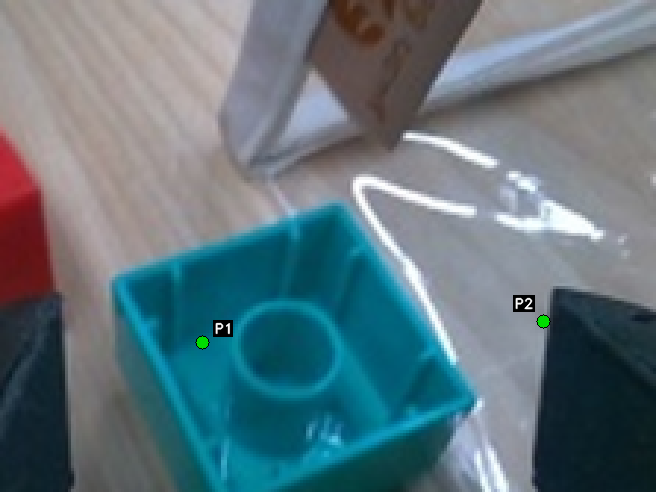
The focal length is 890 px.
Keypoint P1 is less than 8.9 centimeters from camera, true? No.
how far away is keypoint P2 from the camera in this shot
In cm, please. 13.7
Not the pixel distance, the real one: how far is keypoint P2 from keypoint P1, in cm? 5.3
